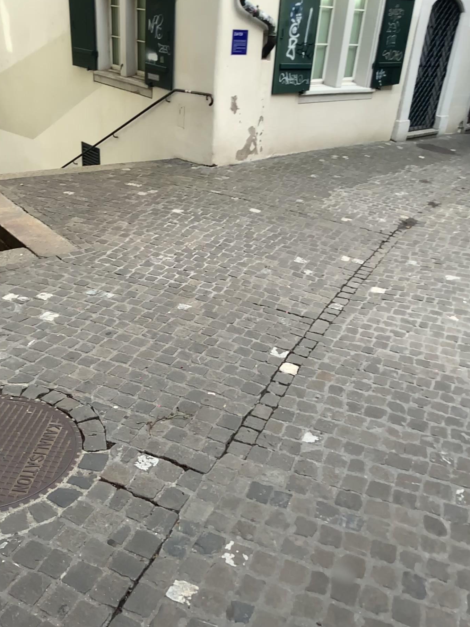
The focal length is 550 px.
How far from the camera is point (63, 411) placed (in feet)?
8.29

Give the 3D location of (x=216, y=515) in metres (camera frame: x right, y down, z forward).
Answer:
(-0.07, 0.75, 2.06)

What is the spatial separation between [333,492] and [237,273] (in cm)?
236

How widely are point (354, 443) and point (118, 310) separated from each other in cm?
176

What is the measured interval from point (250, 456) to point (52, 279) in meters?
2.21

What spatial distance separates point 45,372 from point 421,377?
204 centimetres

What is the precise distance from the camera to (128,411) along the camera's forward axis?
2.59 metres

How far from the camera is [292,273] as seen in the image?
4420 mm

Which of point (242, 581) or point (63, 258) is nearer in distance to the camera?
point (242, 581)

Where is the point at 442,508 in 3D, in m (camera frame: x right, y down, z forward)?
(0.81, 0.76, 2.17)

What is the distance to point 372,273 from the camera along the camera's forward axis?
4547mm

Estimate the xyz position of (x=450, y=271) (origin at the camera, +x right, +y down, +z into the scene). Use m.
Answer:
(1.83, -0.36, 4.65)

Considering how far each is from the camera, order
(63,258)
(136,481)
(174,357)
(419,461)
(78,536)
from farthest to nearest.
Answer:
(63,258), (174,357), (419,461), (136,481), (78,536)

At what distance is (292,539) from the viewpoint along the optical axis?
1974 millimetres

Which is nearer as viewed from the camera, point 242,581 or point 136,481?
point 242,581

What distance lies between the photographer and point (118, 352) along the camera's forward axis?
121 inches

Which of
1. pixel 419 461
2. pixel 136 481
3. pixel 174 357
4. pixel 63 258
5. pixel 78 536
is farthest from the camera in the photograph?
pixel 63 258

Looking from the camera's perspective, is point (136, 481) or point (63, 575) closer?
point (63, 575)

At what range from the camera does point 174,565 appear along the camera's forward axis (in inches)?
72.3

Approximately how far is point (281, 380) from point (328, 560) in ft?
3.97

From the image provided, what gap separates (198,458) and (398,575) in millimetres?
900

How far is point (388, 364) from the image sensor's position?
3.22 meters

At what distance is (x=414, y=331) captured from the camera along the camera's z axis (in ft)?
12.0
